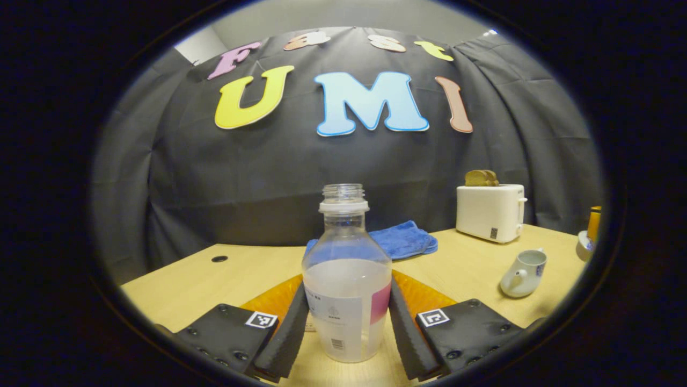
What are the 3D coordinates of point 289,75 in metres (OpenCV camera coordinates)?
(-0.218, -0.543, 0.491)

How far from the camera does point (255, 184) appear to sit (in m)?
0.51

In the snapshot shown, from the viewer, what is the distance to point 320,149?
1.668ft

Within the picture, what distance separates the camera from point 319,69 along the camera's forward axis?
491 mm

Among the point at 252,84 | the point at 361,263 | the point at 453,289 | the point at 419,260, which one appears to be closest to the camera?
the point at 361,263

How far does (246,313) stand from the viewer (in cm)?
6.1

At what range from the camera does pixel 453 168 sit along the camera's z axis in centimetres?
52.4

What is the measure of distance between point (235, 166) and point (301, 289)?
567 millimetres

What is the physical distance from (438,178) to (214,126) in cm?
88.8

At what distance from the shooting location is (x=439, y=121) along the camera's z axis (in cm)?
51.0

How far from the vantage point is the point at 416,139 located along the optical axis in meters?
0.51

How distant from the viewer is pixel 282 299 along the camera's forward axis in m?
0.09

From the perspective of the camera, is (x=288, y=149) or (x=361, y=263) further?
(x=288, y=149)

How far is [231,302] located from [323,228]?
0.38m

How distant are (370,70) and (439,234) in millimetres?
746

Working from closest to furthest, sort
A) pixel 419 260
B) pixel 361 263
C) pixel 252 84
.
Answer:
1. pixel 361 263
2. pixel 419 260
3. pixel 252 84

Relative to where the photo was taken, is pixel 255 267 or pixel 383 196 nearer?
pixel 255 267

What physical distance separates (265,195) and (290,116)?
31.3 centimetres

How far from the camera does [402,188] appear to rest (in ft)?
1.73

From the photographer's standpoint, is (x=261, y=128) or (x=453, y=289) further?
(x=261, y=128)

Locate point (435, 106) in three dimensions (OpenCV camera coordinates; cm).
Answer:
(35.3, -39.6, 50.7)

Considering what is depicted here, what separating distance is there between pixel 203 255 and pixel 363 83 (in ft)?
3.07

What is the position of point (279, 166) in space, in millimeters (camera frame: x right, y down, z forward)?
(-204, -109, 511)
